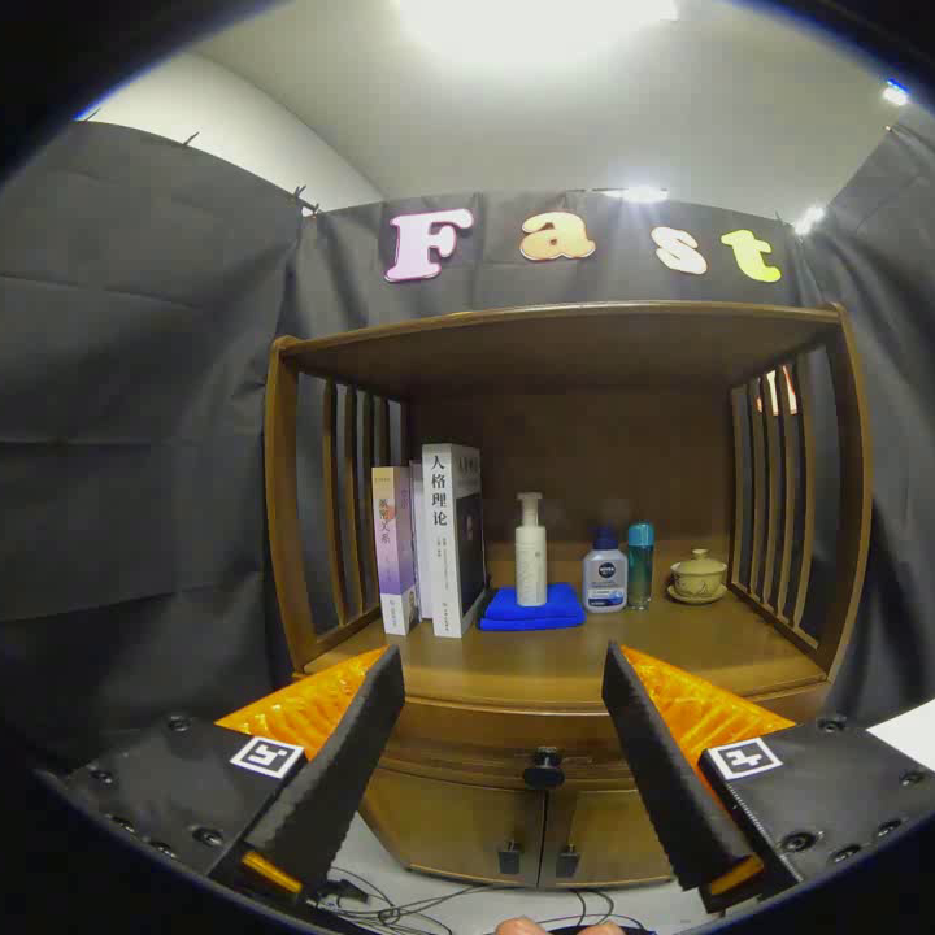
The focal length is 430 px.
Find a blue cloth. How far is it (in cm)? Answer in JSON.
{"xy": [507, 614], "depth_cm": 51.7}
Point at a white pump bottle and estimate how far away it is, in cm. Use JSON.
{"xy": [530, 534], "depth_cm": 57.3}
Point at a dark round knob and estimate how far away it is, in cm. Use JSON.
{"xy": [547, 755], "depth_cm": 30.8}
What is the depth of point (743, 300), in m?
1.039
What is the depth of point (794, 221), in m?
1.006
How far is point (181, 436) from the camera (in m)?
0.722
